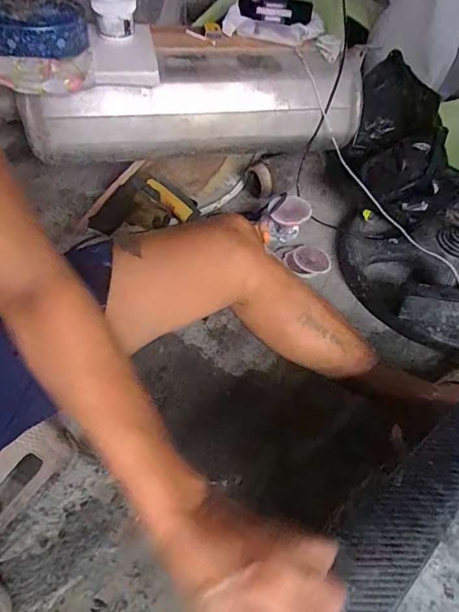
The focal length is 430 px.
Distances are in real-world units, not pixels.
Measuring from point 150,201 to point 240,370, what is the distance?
1.586 feet

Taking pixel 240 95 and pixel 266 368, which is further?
pixel 240 95

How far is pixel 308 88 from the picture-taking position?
0.998 metres

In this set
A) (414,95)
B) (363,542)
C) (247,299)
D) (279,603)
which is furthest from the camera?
(414,95)

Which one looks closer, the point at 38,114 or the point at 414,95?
the point at 38,114

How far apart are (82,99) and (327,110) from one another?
1.780 feet

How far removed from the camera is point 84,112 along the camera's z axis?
88.4 cm

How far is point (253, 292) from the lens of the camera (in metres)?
0.577

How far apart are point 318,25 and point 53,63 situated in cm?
61.2

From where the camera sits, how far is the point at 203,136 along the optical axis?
3.242 ft

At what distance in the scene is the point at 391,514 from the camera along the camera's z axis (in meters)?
0.415

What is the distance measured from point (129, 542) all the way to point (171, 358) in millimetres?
341

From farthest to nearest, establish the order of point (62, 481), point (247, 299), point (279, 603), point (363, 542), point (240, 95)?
1. point (240, 95)
2. point (62, 481)
3. point (247, 299)
4. point (363, 542)
5. point (279, 603)

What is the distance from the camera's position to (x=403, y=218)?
1.040 metres

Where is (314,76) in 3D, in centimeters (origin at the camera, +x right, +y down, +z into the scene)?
(19.7, -53.3, 100.2)

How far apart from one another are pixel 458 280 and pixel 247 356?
18.73 inches

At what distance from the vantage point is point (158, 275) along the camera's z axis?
554 millimetres

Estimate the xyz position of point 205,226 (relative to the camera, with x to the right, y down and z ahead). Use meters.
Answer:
(-0.031, -0.105, 0.566)

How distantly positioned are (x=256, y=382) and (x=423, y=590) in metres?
0.409

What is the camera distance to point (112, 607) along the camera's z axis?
0.594 metres

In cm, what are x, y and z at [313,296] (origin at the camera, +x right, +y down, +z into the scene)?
(12.2, -1.4, 62.5)

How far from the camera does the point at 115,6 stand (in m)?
0.879

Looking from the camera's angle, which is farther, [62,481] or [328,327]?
[62,481]
